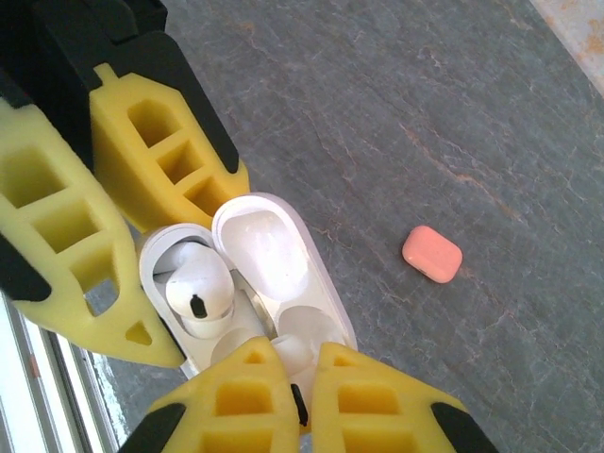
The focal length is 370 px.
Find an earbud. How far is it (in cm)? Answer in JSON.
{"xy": [200, 288], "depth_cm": 8.0}
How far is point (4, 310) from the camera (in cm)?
30.9
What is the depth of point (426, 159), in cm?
43.1
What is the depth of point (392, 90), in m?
0.455
